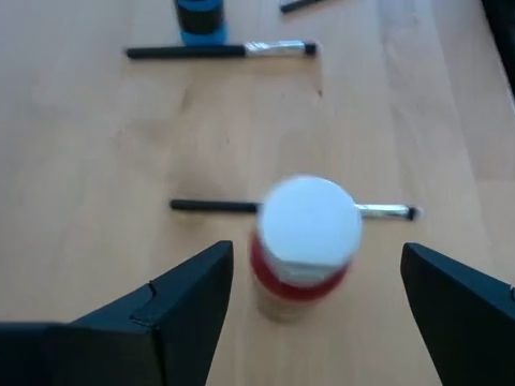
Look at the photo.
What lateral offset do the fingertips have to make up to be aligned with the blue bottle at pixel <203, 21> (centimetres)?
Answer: left: 6.5 centimetres
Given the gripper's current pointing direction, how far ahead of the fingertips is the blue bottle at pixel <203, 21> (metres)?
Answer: 0.159 metres
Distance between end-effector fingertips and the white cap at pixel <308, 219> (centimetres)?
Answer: 2.3 centimetres
